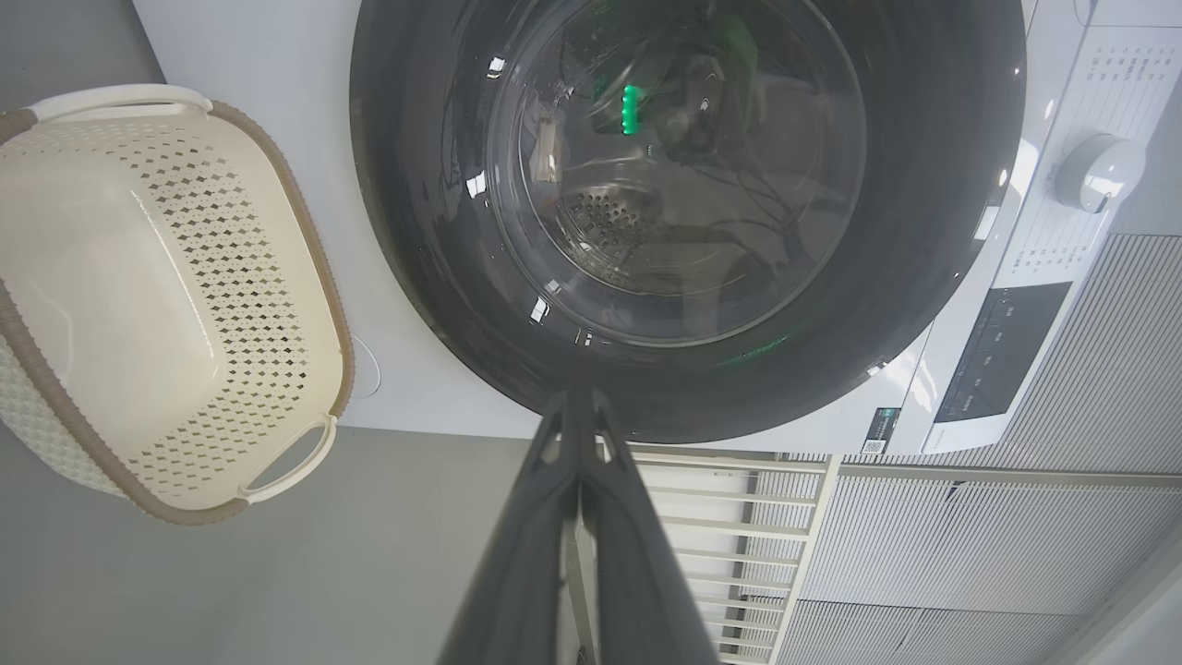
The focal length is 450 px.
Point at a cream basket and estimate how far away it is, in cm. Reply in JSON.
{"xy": [178, 354], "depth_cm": 41.1}
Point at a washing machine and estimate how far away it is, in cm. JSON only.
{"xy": [741, 211], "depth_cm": 34.8}
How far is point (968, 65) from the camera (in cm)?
24.6
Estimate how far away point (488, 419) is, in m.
0.514
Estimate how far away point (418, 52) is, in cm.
29.9
